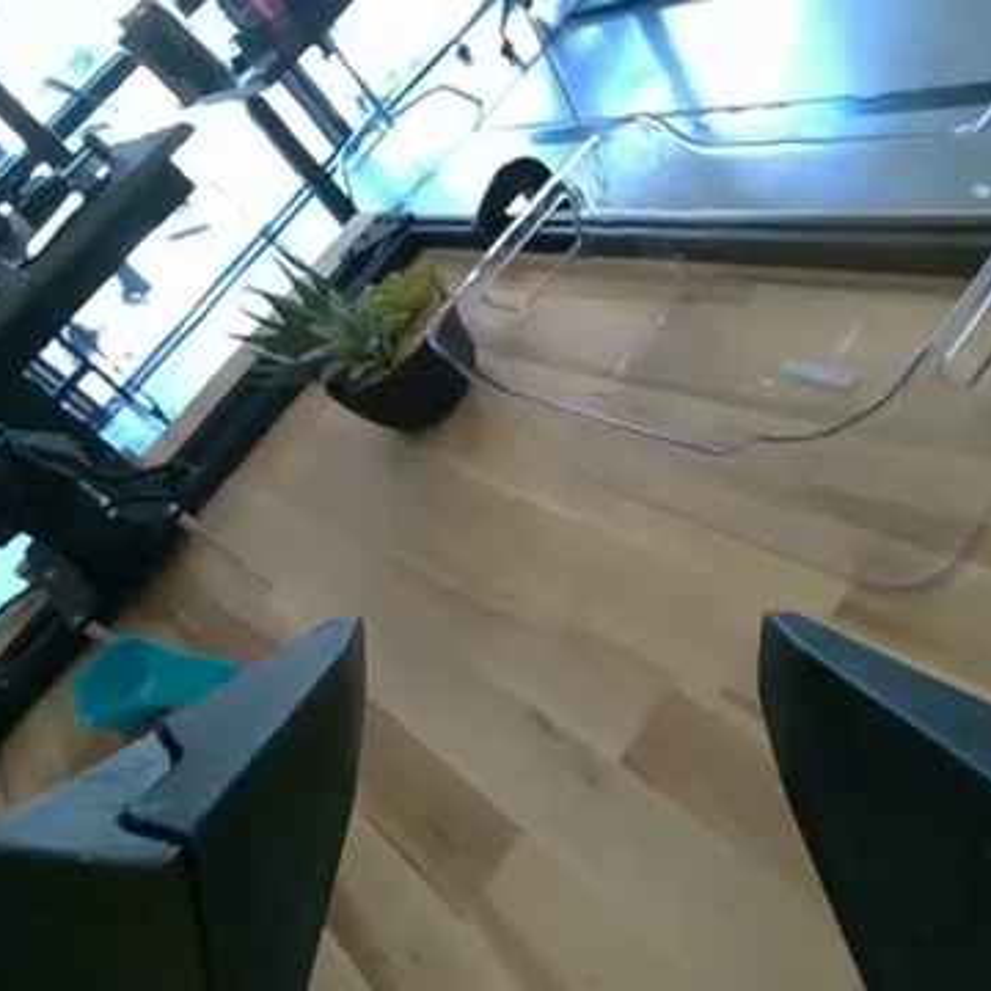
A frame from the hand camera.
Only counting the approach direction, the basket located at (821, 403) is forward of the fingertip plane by thirty-one centimetres.
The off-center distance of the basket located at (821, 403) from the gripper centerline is fifteen centimetres to the right.
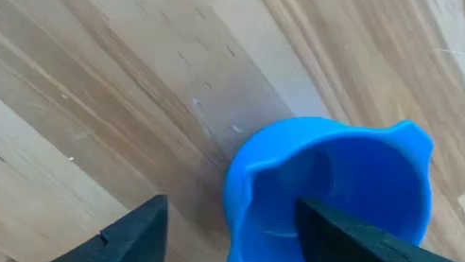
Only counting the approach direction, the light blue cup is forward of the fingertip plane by three centimetres.
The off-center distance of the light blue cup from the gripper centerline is six centimetres to the right.
